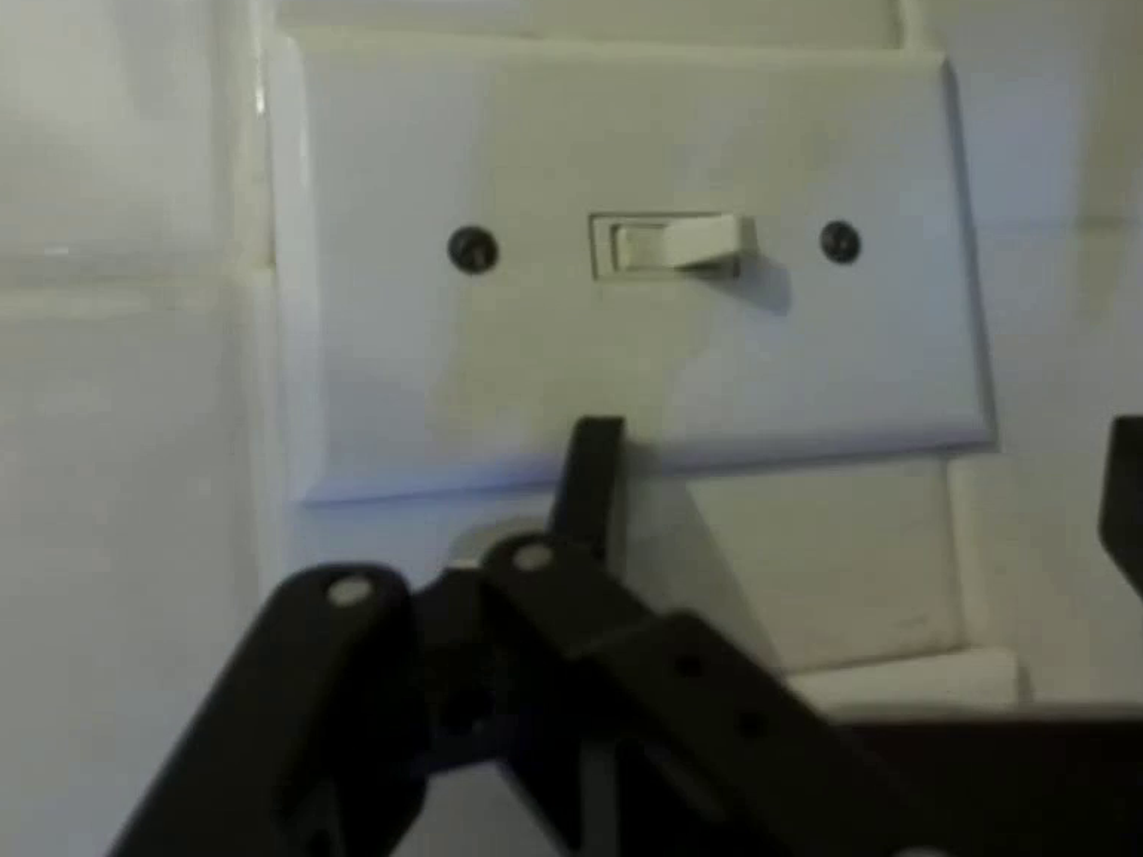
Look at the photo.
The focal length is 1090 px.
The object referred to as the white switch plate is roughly 0.114 meters long.
